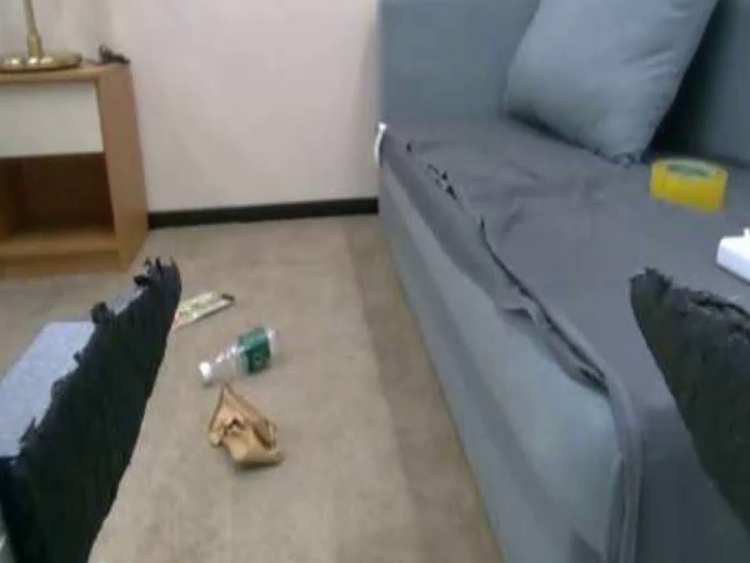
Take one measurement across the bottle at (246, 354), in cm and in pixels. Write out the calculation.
True size ≈ 17.2 cm
Opposite edges: (200, 375), (278, 341)
Size in the image = √((278 − 200)² + (375 − 341)²) = 85 px
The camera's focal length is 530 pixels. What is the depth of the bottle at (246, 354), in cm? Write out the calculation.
Distance = focal length × true size ÷ size in the image = 530 × 17.2 ÷ 85 = 107.2 cm
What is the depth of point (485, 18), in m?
1.676
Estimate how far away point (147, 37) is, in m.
1.739
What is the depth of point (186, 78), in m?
1.786
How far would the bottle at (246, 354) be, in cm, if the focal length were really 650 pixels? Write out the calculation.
Distance = focal length × true size ÷ size in the image = 650 × 17.2 ÷ 85 = 131.5 cm
